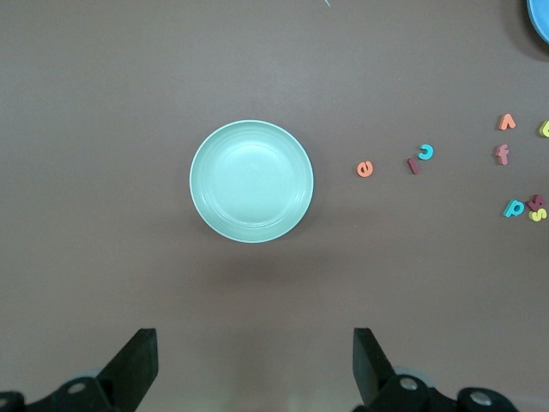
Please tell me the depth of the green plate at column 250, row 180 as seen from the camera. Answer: 0.549 meters
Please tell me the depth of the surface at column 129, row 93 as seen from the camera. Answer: 0.524 meters
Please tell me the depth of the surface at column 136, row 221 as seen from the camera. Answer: 0.566 meters
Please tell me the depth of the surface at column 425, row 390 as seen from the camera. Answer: 0.101 meters
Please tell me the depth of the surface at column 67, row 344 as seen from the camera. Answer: 0.612 meters
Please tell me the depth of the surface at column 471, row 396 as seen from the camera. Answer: 0.097 meters
